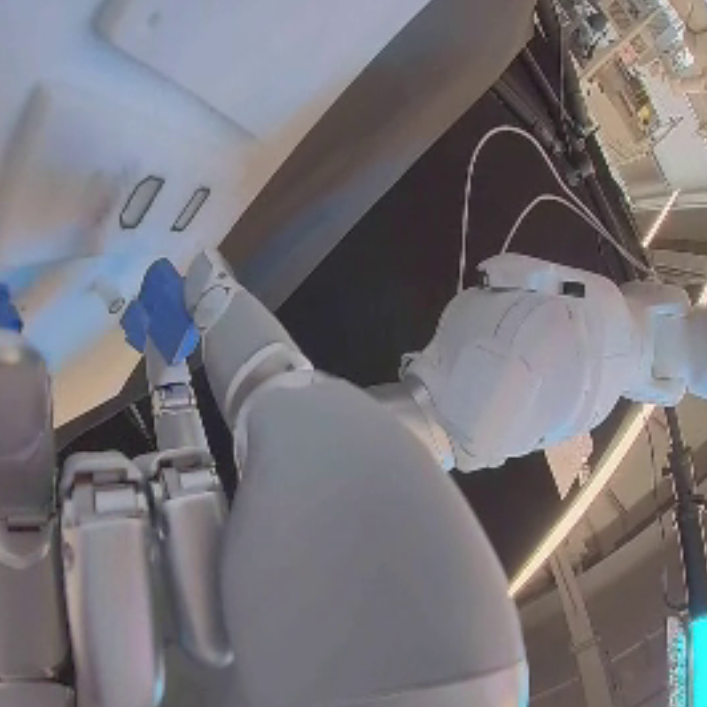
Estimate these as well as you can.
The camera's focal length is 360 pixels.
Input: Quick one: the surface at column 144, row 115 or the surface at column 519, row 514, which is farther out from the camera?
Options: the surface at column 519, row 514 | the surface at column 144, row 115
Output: the surface at column 519, row 514
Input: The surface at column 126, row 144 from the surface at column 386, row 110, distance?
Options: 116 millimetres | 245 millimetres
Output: 245 millimetres
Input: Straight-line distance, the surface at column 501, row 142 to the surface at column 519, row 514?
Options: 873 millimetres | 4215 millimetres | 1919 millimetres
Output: 873 millimetres
